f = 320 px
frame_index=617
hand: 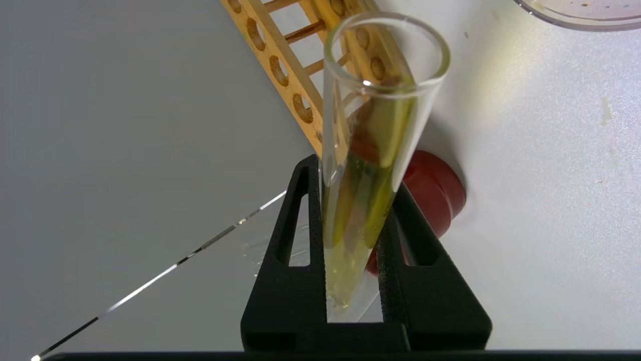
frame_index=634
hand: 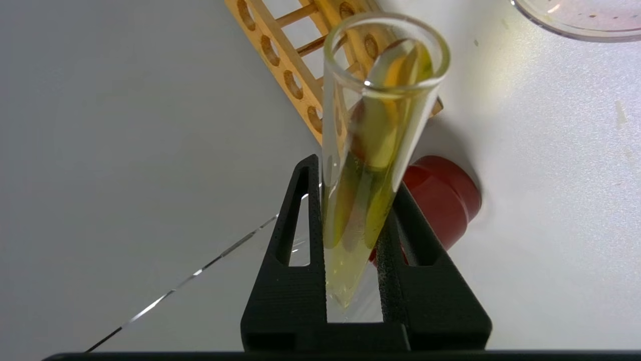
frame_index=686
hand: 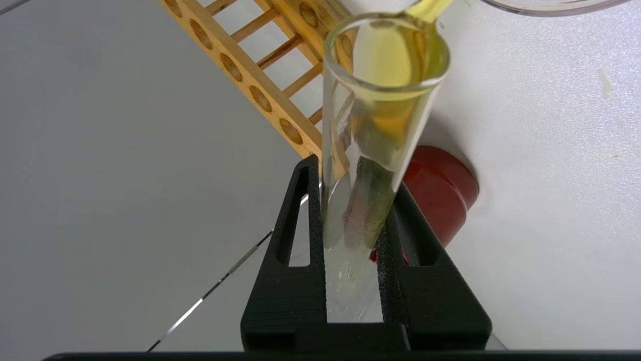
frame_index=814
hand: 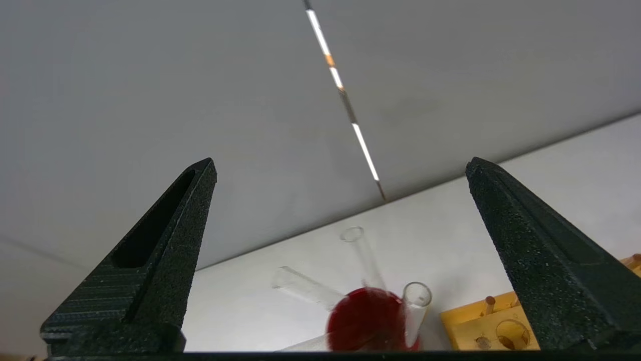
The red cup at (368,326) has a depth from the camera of 311 millimetres.
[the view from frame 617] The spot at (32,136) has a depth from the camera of 340 millimetres.
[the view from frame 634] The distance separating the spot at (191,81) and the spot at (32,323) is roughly 315 millimetres.
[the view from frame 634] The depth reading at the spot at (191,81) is 410 millimetres.
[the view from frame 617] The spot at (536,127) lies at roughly 189 millimetres from the camera.
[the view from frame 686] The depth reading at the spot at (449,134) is 240 millimetres.
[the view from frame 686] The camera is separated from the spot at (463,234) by 328 millimetres.
